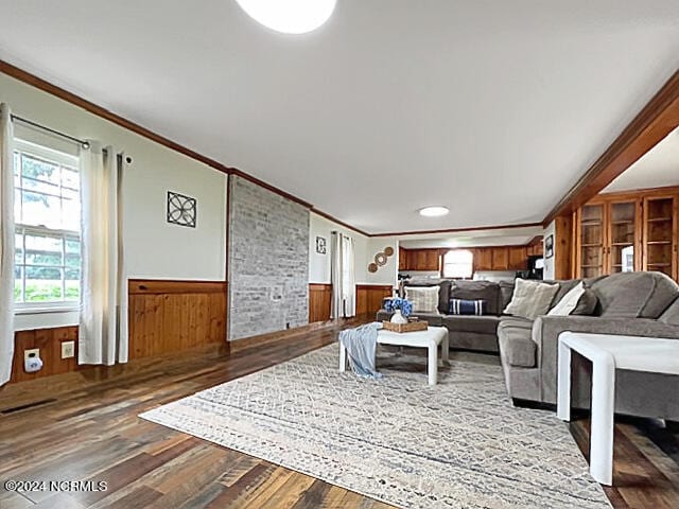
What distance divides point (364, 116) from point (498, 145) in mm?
1452

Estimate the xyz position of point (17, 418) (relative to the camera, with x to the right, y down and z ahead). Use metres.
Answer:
(-1.96, 1.00, 2.25)

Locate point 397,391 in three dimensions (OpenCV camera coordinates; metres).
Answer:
(0.45, 1.07, 2.89)

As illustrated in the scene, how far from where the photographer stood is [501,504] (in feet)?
4.74

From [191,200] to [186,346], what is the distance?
5.17 feet

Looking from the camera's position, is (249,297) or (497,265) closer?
(249,297)

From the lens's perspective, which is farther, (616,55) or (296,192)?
(296,192)

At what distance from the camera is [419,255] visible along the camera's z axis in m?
11.4

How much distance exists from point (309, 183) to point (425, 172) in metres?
1.62

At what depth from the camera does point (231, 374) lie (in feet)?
11.2

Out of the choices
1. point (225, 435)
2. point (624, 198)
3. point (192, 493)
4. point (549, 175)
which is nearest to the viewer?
point (192, 493)

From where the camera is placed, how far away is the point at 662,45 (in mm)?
2072

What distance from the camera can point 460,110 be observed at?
2.94m

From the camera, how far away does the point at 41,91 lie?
2.68 m

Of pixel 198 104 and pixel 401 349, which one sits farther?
pixel 401 349

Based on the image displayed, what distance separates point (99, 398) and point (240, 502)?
180cm

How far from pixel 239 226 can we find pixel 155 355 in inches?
73.1

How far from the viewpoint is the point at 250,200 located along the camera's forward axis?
16.4 feet

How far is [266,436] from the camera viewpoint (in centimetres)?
205

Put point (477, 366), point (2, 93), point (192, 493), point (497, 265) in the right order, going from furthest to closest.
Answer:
1. point (497, 265)
2. point (477, 366)
3. point (2, 93)
4. point (192, 493)

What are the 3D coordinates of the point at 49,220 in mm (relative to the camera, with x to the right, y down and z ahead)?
(-2209, -263, 2818)

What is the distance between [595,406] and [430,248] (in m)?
9.76

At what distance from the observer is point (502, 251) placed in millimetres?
10492
